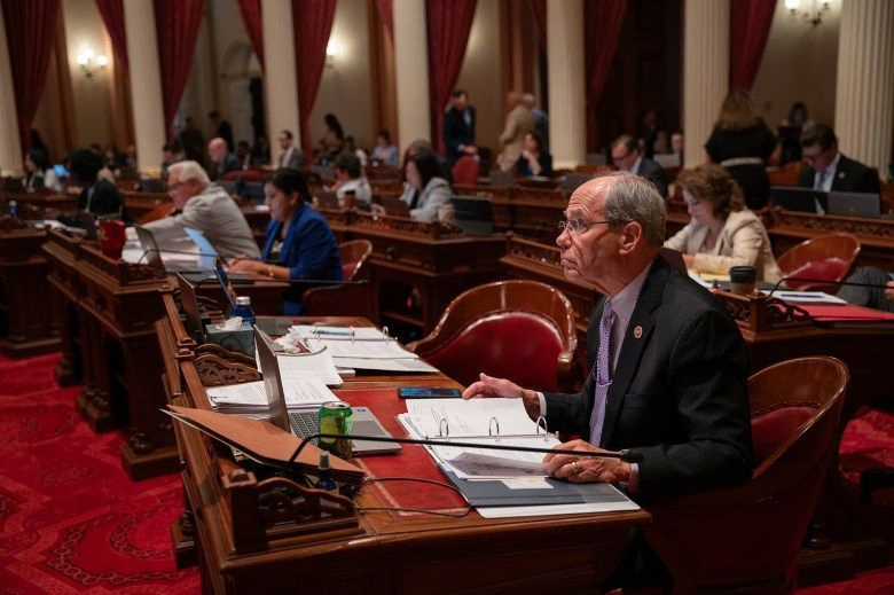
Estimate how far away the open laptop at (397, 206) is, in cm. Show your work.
Edge pixels: (381, 204), (409, 209)
Real span: about 19.2 cm
Apparent span = sqrt((409 - 381)^2 + (209 - 204)^2) = 28 px
Focal length: about 920 px
Depth = focal length * real span / apparent span = 920 * 19.2 / 28 = 630.9 cm
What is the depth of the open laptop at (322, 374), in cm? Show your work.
Edge pixels: (254, 326), (399, 450)
Real span: about 38.2 cm
Apparent span = sqrt((399 - 254)^2 + (450 - 326)^2) = 191 px
Depth = focal length * real span / apparent span = 920 * 38.2 / 191 = 184.0 cm
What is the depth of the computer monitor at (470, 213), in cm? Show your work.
Edge pixels: (453, 215), (493, 215)
Real span: about 25.5 cm
Apparent span = 493 - 453 = 40 px
Depth = focal length * real span / apparent span = 920 * 25.5 / 40 = 586.5 cm
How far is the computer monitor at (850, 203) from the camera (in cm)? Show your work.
Edge pixels: (827, 203), (881, 206)
Real span: about 29.1 cm
Apparent span = sqrt((881 - 827)^2 + (206 - 203)^2) = 54 px
Depth = focal length * real span / apparent span = 920 * 29.1 / 54 = 495.8 cm
